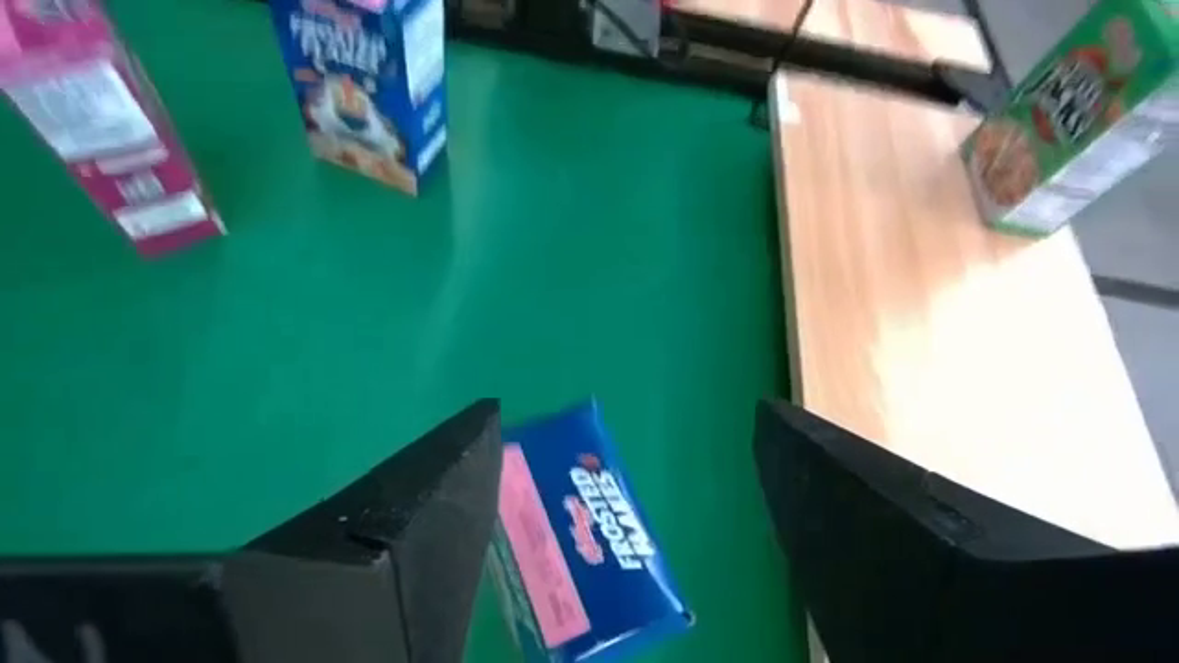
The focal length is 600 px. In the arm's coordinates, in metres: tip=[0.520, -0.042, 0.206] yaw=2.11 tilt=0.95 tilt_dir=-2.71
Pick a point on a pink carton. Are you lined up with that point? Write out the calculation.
Pink carton: at (80, 91)
Going straight down, the gripper lands at: (585, 535)
Gap right in the picture ≈ -0.201 m
Gap up in the picture ≈ 0.162 m
Picture right, in the arm's axes = (cos(yaw), sin(yaw)) = (cos(2.11), sin(2.11)) = (-0.513, 0.858)
Picture up, in the arm's axes = (-sin(yaw), cos(yaw)) = (-0.858, -0.513)
Move = gap right × picture right + gap up × picture up = -0.201 × (-0.513, 0.858) + 0.162 × (-0.858, -0.513) = (-0.036, -0.256) m
Target = tip + move = (0.520, -0.042) + (-0.036, -0.256) = (0.484, -0.298) m
Distance to move = √((-0.036)² + (-0.256)²) = 0.259 m
Lined up (within 0.02 m)? 0.259 ≥ 0.02, so no
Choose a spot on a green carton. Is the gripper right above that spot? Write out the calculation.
Green carton: at (1078, 129)
Going straight down, the gripper lands at: (585, 535)
Gap right in the picture ≈ 0.259 m
Gap up in the picture ≈ 0.215 m
Picture right, in the arm's axes = (cos(yaw), sin(yaw)) = (cos(2.11), sin(2.11)) = (-0.513, 0.858)
Picture up, in the arm's axes = (-sin(yaw), cos(yaw)) = (-0.858, -0.513)
Move = gap right × picture right + gap up × picture up = 0.259 × (-0.513, 0.858) + 0.215 × (-0.858, -0.513) = (-0.317, 0.112) m
Target = tip + move = (0.520, -0.042) + (-0.317, 0.112) = (0.203, 0.070) m
Distance to move = √((-0.317)² + 0.112²) = 0.336 m
Lined up (within 0.02 m)? 0.336 ≥ 0.02, so no
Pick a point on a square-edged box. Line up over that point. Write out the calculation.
Square-edged box: at (361, 46)
Going straight down, the gripper lands at: (585, 535)
Gap right in the picture ≈ -0.108 m
Gap up in the picture ≈ 0.228 m
Picture right, in the arm's axes = (cos(yaw), sin(yaw)) = (cos(2.11), sin(2.11)) = (-0.513, 0.858)
Picture up, in the arm's axes = (-sin(yaw), cos(yaw)) = (-0.858, -0.513)
Move = gap right × picture right + gap up × picture up = -0.108 × (-0.513, 0.858) + 0.228 × (-0.858, -0.513) = (-0.140, -0.210) m
Target = tip + move = (0.520, -0.042) + (-0.140, -0.210) = (0.380, -0.252) m
Distance to move = √((-0.140)² + (-0.210)²) = 0.252 m
Lined up before moving (within 0.02 m)? 0.252 ≥ 0.02, so no
